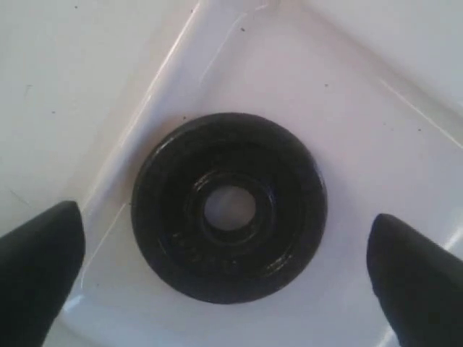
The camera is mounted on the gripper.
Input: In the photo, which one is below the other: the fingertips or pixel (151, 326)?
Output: pixel (151, 326)
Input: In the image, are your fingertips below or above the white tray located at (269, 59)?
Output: below
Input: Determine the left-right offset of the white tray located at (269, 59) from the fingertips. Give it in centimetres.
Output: right: 1.9 cm
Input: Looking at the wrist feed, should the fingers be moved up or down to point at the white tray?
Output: up
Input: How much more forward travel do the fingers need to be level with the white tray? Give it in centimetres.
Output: 7.0 cm
